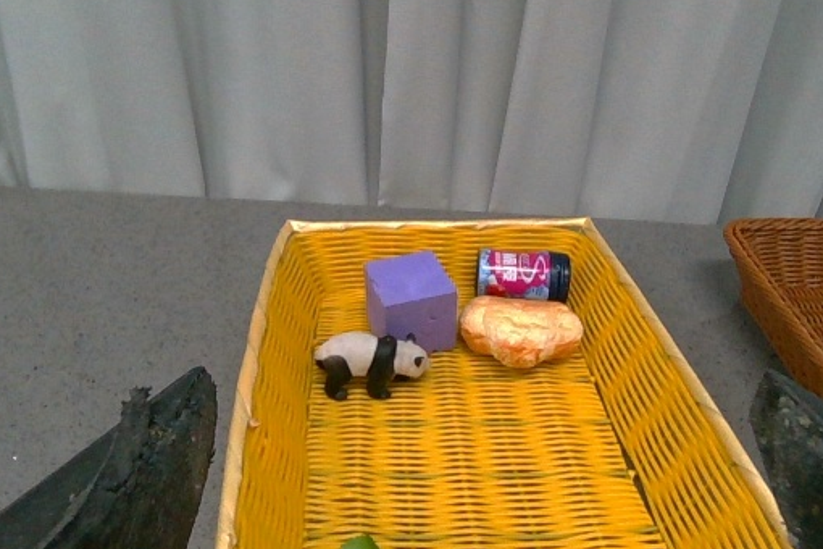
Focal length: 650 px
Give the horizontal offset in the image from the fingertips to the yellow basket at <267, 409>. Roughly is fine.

Laterally, the yellow basket at <267, 409> lies away from the gripper tips by 0.10 m left.

